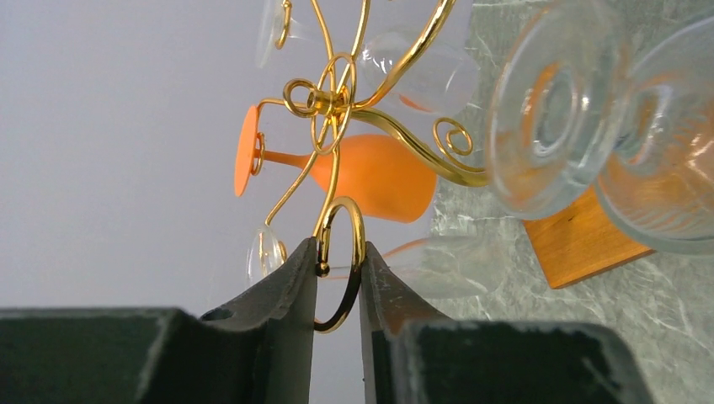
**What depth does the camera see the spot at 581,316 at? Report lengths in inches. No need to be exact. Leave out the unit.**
15

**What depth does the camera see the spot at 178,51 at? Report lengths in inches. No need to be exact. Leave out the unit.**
16

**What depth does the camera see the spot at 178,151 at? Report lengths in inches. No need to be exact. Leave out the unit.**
17

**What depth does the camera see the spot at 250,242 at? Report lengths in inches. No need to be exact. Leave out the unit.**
19

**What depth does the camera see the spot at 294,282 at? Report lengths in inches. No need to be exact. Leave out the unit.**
4

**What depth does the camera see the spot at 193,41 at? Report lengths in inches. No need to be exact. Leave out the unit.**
16

